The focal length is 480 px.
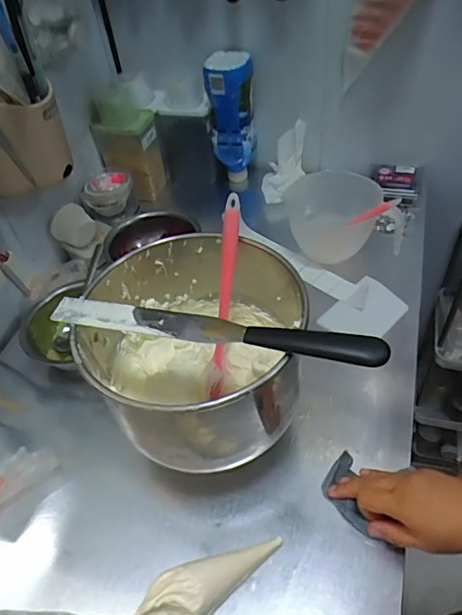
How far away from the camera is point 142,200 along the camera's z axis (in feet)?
3.326

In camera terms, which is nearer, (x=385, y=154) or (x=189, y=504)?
(x=189, y=504)

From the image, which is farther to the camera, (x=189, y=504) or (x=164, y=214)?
(x=164, y=214)

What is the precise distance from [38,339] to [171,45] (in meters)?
0.620

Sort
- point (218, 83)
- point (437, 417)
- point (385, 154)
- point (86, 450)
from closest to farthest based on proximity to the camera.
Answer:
1. point (86, 450)
2. point (218, 83)
3. point (385, 154)
4. point (437, 417)

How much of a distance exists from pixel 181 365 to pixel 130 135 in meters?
0.548

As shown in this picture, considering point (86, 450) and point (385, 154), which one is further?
point (385, 154)

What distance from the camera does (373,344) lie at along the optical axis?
39.9 cm

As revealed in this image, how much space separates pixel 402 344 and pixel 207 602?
3.001 ft

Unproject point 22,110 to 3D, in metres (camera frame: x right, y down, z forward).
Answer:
(-0.263, -0.249, 0.606)

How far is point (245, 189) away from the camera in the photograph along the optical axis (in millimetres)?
1065

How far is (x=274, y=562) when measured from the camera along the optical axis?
50.4cm

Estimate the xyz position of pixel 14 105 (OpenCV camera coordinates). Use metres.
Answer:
(-0.270, -0.252, 0.599)

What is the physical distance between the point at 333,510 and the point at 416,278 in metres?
0.550

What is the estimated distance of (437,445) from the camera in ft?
4.346

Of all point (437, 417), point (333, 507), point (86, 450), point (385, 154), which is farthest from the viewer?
point (437, 417)

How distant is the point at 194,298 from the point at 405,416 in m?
0.982

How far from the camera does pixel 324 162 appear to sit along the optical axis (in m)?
1.161

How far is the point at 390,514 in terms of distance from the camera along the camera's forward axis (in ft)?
1.536

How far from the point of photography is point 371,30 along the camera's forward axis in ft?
2.709

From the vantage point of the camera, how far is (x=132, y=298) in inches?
22.46

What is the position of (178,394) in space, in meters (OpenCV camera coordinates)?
(-0.062, 0.103, 0.569)

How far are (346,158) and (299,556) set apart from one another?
879 mm
